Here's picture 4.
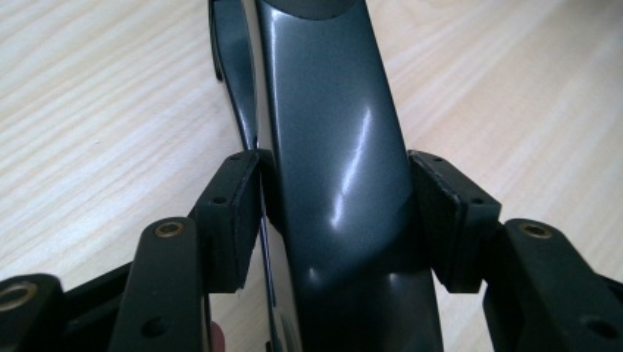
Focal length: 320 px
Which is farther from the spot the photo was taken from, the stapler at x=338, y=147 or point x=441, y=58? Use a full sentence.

Given the stapler at x=338, y=147 and point x=441, y=58, the farther one from the lens is point x=441, y=58.

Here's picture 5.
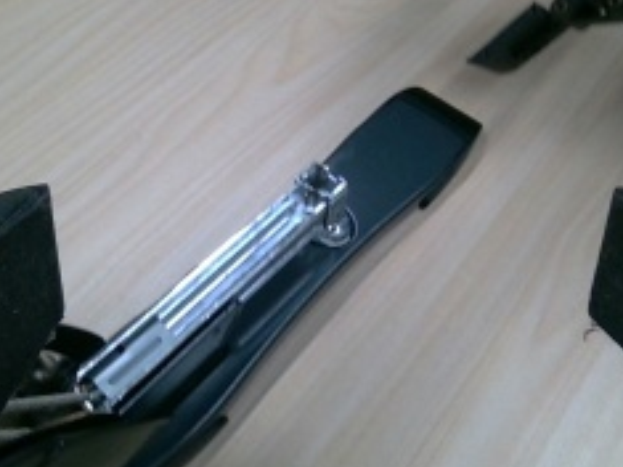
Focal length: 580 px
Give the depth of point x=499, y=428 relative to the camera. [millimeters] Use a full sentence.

Point x=499, y=428 lies at roughly 225 millimeters from the camera.

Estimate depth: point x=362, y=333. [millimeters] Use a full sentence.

Point x=362, y=333 sits 241 millimeters from the camera.

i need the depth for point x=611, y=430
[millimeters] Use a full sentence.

The range from the camera to point x=611, y=430 is 227 millimeters.

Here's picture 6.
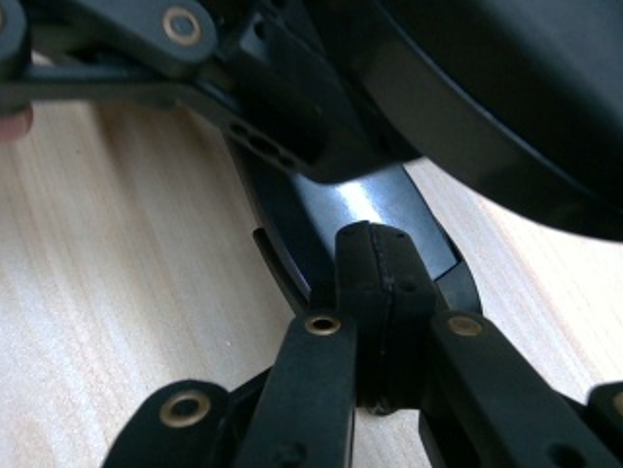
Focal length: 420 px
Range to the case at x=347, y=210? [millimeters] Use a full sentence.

The distance between the camera and the case at x=347, y=210 comes out to 121 millimeters.

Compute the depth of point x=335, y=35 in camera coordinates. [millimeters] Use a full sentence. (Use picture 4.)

The distance between the camera and point x=335, y=35 comes out to 98 millimeters.

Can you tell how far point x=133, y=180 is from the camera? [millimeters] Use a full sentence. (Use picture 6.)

The distance between the camera and point x=133, y=180 comes out to 134 millimeters.

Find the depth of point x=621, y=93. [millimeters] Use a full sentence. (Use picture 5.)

The range from the camera to point x=621, y=93 is 323 millimeters.

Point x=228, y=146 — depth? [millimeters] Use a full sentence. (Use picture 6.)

Point x=228, y=146 appears at a camera distance of 136 millimeters.

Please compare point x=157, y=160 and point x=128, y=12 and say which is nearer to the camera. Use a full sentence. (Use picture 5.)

Between point x=157, y=160 and point x=128, y=12, the one that comes first in depth is point x=157, y=160.

